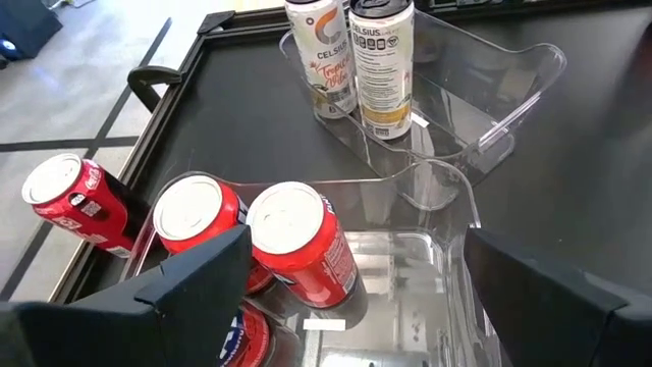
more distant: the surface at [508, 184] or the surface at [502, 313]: surface at [508, 184]
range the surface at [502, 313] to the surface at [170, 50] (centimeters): 245.4
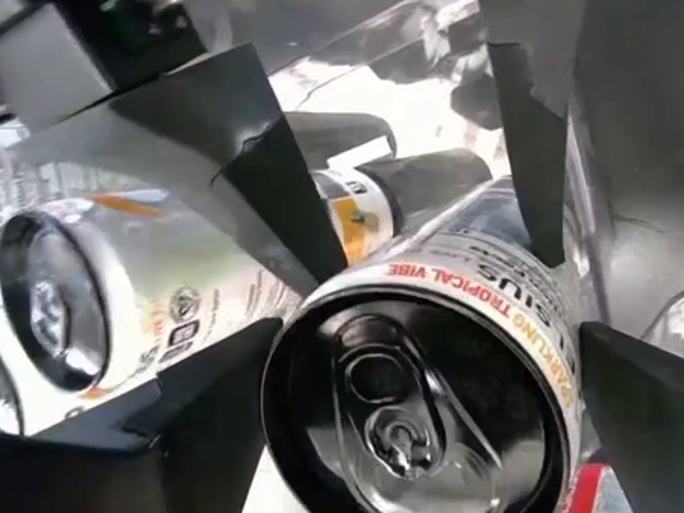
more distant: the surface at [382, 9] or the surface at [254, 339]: surface at [382, 9]
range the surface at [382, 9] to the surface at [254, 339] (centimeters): 20.6
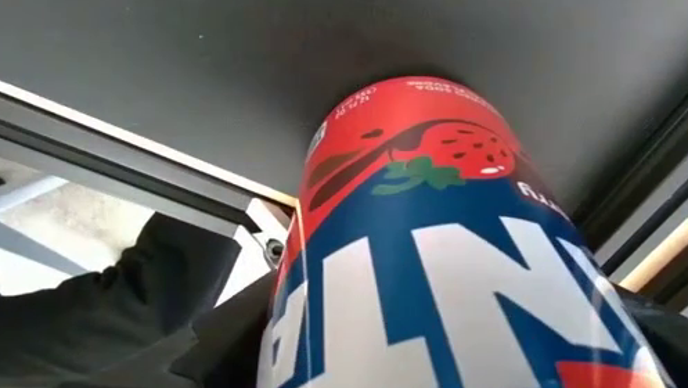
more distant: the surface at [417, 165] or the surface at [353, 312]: surface at [417, 165]
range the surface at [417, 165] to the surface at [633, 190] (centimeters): 11.4
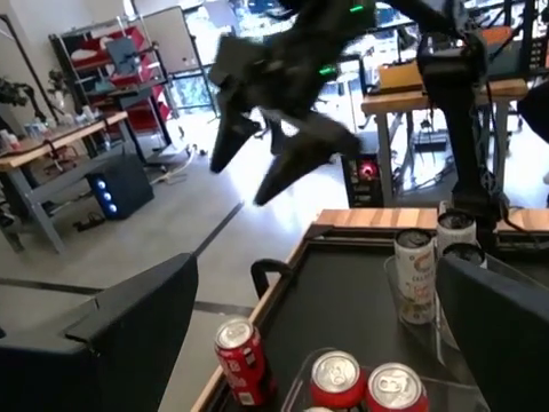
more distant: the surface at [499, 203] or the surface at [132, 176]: surface at [132, 176]
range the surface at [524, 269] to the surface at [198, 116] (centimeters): 434.9
